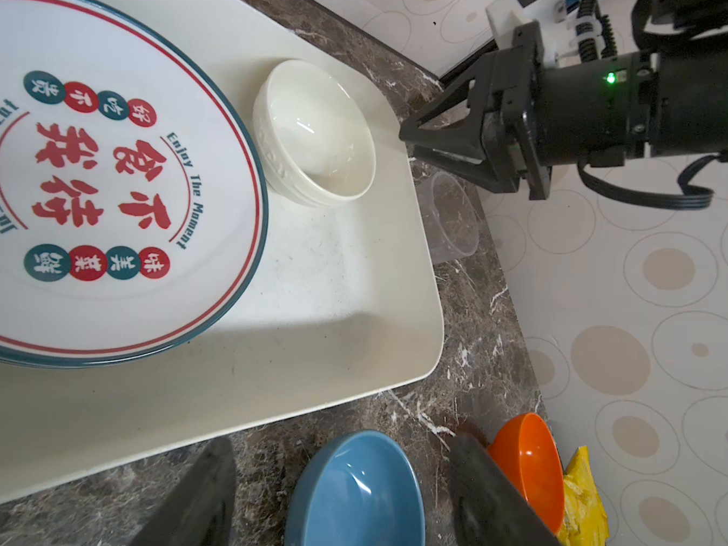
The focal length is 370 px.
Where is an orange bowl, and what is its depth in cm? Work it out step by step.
Pixel: (527, 428)
Endpoints: (505, 424), (564, 497)
Apparent size = sqrt((564 - 505)**2 + (497 - 424)**2) = 94 px
Physical size ~ 11.1 cm
Depth = focal length * physical size / apparent size = 370 * 11.1 / 94 = 43.7 cm
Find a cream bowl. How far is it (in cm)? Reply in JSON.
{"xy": [311, 131], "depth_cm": 34.7}
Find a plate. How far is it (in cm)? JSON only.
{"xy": [48, 187], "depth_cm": 19.1}
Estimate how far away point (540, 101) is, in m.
0.225
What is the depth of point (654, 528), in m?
0.554
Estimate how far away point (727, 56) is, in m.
0.177
